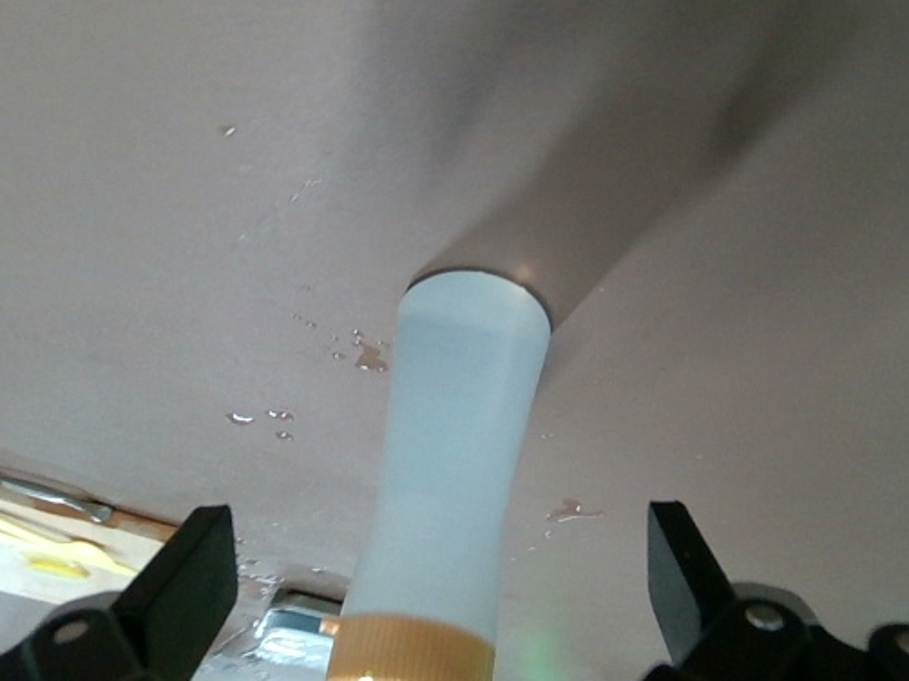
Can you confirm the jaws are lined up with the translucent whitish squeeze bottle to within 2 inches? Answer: nope
